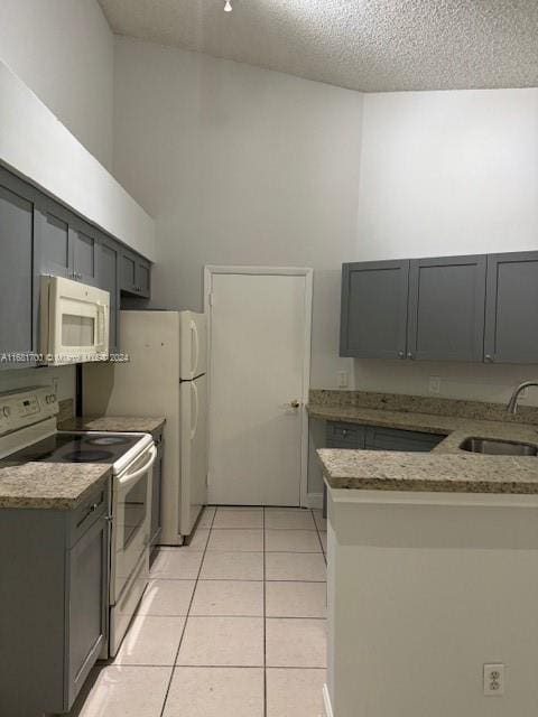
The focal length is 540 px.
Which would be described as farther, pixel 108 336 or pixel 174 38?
pixel 174 38

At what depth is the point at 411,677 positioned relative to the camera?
161 centimetres

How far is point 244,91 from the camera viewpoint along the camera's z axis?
14.2ft

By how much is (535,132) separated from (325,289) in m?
1.82

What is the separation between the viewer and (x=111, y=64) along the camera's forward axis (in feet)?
13.9

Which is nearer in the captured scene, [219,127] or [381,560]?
[381,560]

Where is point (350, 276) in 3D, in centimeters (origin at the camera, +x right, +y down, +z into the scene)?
(63, -63, 414)

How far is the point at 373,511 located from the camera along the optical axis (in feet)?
5.25

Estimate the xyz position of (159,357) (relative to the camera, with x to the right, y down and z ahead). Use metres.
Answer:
(-0.73, 0.00, 3.61)

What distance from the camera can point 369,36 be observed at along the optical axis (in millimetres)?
3363

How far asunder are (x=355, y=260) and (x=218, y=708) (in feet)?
10.7

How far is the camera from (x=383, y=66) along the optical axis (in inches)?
148

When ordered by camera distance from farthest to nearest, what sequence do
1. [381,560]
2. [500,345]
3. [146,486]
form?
[500,345], [146,486], [381,560]

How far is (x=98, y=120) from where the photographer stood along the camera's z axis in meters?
3.94

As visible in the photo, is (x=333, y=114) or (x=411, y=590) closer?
(x=411, y=590)

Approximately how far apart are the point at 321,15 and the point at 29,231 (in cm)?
229

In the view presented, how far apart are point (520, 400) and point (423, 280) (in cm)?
105

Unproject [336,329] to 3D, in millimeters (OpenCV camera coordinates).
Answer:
(558, -235, 4430)

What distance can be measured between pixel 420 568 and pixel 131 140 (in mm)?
3955

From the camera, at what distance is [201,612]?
2.81 metres

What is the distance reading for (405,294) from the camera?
3836 millimetres

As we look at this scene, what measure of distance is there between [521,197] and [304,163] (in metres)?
1.66

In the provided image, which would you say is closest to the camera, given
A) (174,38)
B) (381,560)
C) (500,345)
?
(381,560)
